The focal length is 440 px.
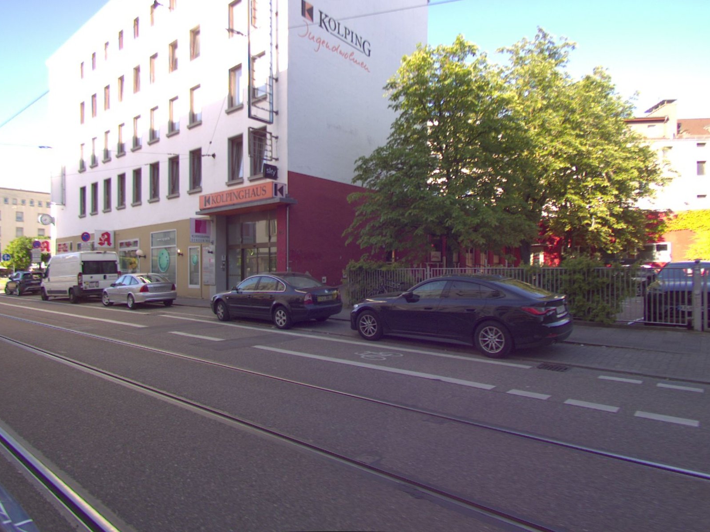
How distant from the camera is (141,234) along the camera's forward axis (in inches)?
986

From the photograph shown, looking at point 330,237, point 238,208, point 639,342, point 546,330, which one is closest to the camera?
point 546,330

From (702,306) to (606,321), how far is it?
1778 millimetres

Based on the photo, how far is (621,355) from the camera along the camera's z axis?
8043 mm

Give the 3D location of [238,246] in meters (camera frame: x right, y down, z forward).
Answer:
(-5.69, -0.93, 21.29)

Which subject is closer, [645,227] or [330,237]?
[330,237]

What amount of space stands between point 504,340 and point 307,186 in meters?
12.0

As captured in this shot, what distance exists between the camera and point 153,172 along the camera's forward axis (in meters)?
24.7

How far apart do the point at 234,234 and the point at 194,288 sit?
3351mm

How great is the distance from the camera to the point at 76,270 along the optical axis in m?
20.7

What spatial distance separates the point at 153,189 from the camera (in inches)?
973

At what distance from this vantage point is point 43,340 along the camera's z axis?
973cm

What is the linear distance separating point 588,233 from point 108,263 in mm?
28235

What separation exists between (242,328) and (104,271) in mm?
13425

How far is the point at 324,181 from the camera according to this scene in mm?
19034

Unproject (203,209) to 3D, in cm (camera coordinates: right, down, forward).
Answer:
(-686, -251, 1975)

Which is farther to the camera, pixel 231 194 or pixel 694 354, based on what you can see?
pixel 231 194

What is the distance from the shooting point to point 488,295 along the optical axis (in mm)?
8188

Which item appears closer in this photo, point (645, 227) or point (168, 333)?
point (168, 333)

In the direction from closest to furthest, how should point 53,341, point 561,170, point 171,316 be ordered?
point 53,341 < point 171,316 < point 561,170

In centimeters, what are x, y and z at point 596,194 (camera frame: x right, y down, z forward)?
(1533, -441, 2887)

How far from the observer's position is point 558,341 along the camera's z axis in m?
7.62

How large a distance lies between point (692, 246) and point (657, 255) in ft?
6.47
